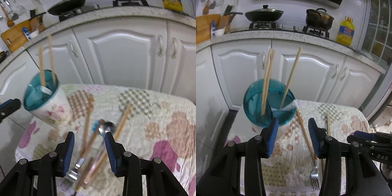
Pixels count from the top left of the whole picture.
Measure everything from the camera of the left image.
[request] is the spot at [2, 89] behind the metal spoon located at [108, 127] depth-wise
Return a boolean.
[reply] True
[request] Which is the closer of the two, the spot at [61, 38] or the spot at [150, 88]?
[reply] The spot at [61, 38].
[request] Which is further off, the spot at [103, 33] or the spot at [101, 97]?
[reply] The spot at [103, 33].
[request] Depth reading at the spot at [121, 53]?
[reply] 46.5 cm.
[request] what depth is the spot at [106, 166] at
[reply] 18.8 cm.
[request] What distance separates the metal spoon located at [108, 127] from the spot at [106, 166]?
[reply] 9.1 cm.
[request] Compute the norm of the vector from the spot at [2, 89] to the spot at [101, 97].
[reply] 65.7 cm.
